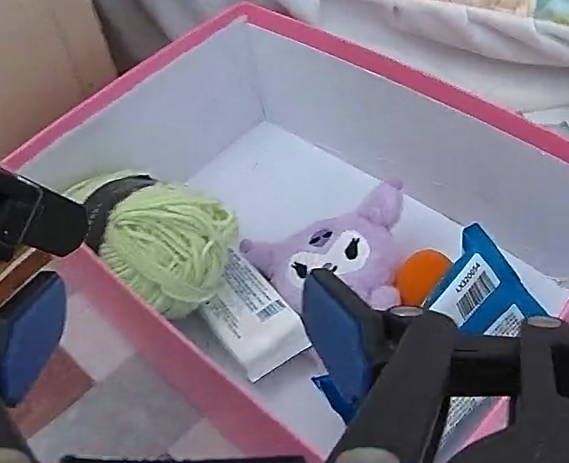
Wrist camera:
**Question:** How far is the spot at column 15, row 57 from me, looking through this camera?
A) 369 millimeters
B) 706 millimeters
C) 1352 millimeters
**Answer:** A) 369 millimeters

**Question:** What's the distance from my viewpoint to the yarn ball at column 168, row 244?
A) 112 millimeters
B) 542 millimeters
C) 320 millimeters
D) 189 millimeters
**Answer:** C) 320 millimeters

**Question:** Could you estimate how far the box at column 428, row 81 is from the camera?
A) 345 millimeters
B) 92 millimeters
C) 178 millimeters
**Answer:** A) 345 millimeters

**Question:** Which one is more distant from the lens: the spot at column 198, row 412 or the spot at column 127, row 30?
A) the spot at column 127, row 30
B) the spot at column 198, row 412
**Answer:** A) the spot at column 127, row 30

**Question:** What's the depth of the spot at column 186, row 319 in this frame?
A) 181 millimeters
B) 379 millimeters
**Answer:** B) 379 millimeters

